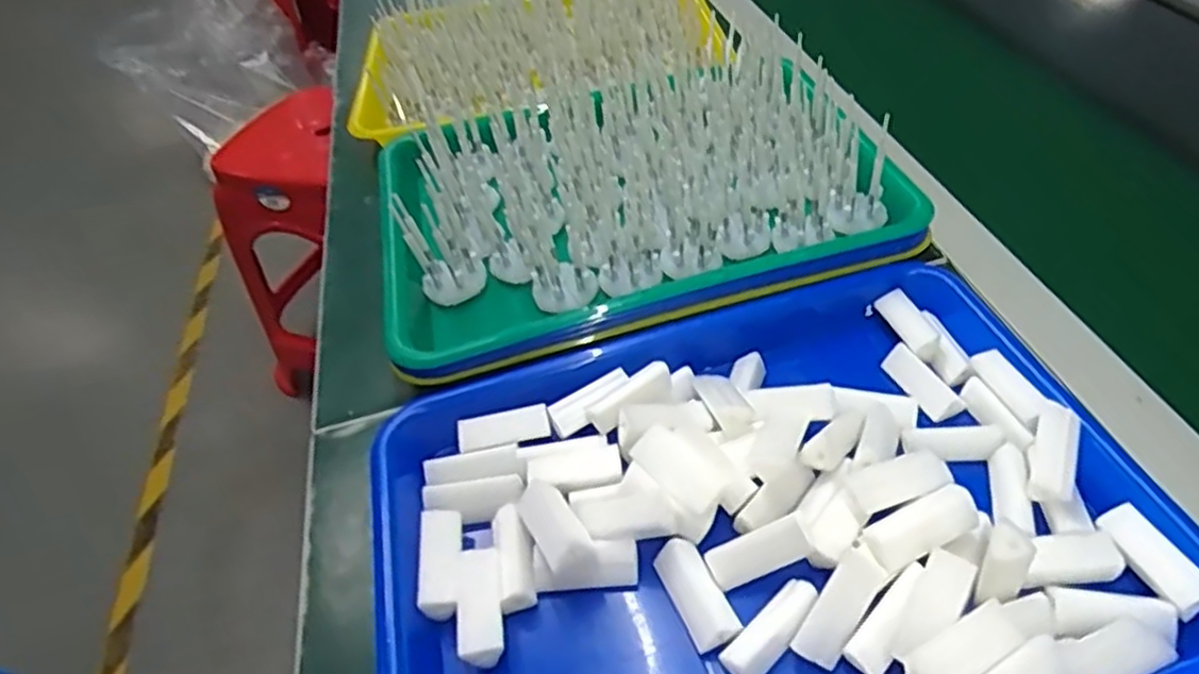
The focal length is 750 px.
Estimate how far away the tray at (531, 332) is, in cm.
51.0
